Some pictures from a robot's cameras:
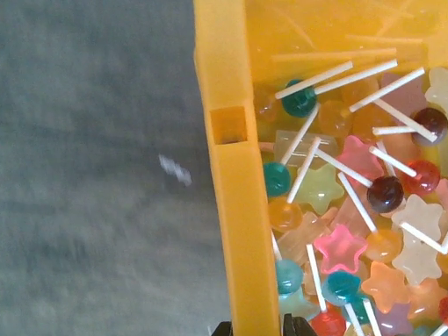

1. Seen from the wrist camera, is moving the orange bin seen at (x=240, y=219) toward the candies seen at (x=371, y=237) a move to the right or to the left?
right
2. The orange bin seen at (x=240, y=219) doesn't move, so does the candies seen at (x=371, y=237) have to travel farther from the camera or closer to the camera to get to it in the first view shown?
closer
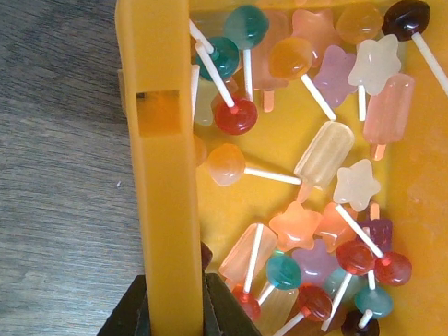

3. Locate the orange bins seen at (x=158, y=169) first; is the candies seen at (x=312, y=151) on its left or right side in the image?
right
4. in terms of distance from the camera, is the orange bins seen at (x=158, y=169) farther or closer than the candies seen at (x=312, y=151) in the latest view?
closer
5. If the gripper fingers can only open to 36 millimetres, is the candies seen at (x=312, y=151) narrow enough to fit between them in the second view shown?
yep
